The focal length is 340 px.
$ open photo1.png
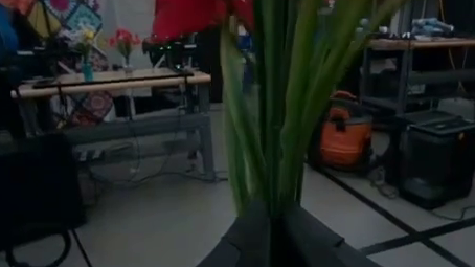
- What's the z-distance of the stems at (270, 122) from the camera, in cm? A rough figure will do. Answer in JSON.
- {"value_cm": 10}
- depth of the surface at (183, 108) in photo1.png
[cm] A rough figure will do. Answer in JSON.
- {"value_cm": 279}
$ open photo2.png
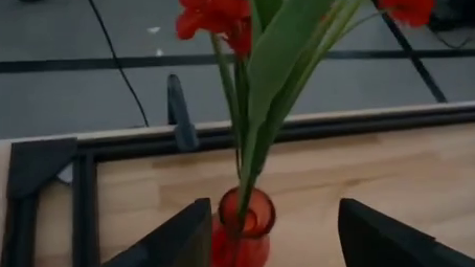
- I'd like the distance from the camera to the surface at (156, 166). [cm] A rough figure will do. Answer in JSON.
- {"value_cm": 37}
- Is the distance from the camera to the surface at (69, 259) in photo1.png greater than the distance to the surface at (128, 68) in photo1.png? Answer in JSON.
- {"value": false}
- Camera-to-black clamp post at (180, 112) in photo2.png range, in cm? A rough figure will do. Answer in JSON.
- {"value_cm": 38}
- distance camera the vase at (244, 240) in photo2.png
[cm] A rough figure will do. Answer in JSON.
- {"value_cm": 26}
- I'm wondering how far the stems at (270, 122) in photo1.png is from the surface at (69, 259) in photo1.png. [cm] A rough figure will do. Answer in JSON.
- {"value_cm": 217}
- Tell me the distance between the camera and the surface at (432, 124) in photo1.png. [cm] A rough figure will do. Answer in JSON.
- {"value_cm": 229}
